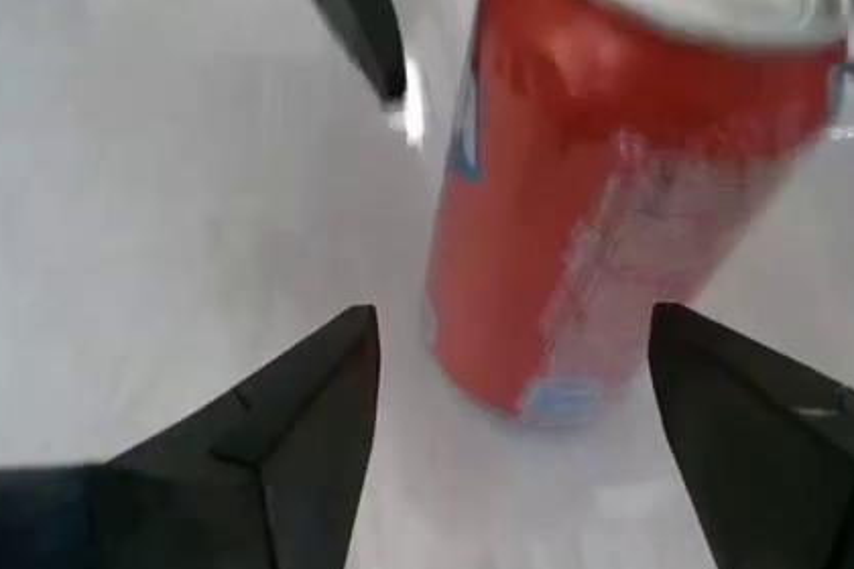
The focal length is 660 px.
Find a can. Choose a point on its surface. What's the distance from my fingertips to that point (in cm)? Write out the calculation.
Where the fingertips would meet: at (519, 344), depth ~ 10.9 cm
Can: at (667, 3), depth ~ 9.4 cm
Forward = object depth - fingertip depth = 9.4 - 10.9 = -1.5 cm
Right of the fingertips ~ 2.0 cm
Down from the fingertips ~ -5.1 cm
Total distance = sqrt(forward**2 + right**2 + down**2) = sqrt((-1.5)**2 + 2.0**2 + (-5.1)**2) = 5.7 cm
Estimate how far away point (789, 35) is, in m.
0.09
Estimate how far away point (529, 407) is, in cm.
16.1
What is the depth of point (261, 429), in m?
0.07
